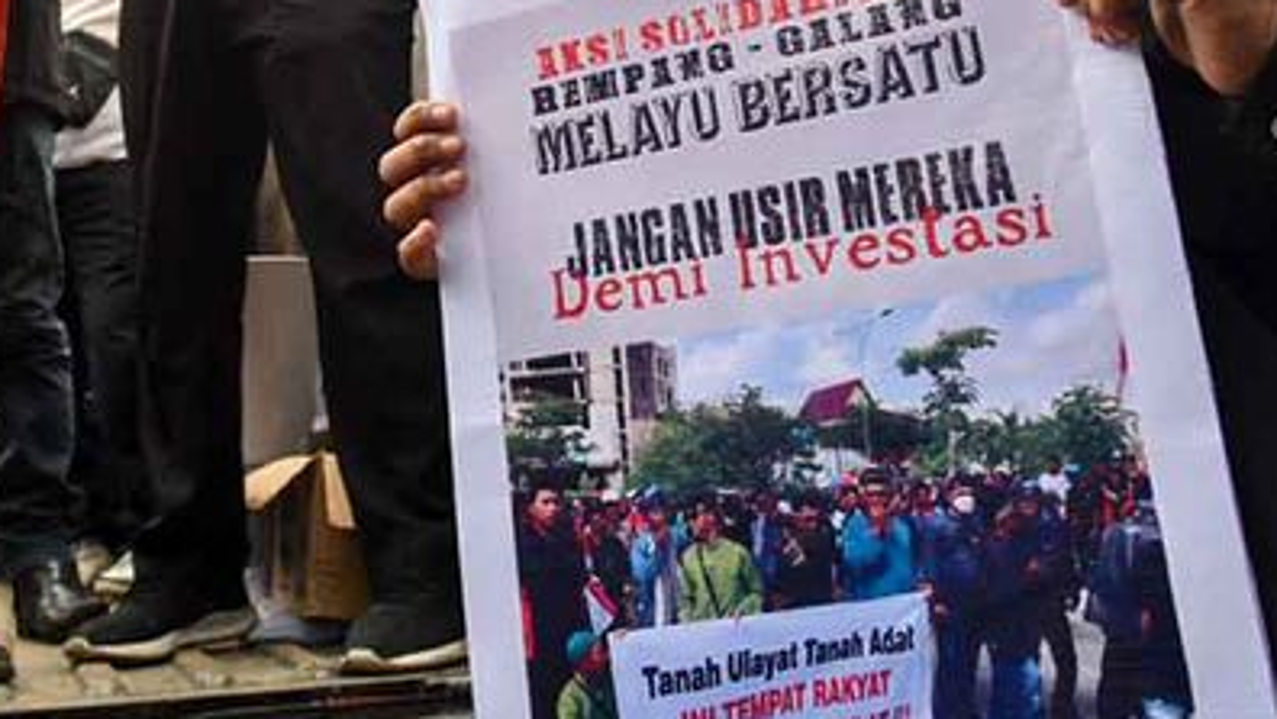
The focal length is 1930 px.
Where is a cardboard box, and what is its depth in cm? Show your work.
Position in the image: (307, 536)
Edges: (285, 459), (330, 617)
Span in pixels = √((330 - 285)² + (617 - 459)²) = 164 px
Real span ≈ 21.2 cm
Depth = focal length · real span / span in pixels = 1930 · 21.2 / 164 = 249.5 cm
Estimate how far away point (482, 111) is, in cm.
140.6
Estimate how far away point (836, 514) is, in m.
1.208
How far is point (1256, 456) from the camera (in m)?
1.130
